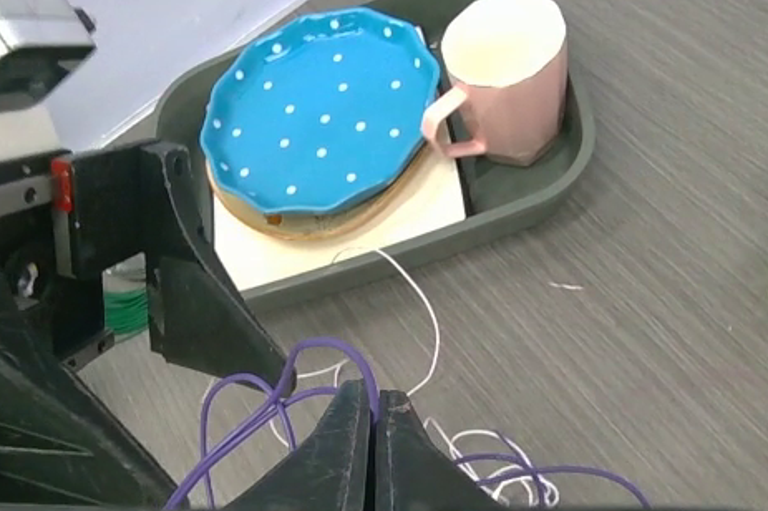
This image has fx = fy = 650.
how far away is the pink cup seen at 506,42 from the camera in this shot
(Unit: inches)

17.6 in

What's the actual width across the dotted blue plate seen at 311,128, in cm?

19.3 cm

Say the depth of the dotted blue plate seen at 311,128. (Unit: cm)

51.6 cm

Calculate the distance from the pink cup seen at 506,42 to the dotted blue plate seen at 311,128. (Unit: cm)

16.4 cm

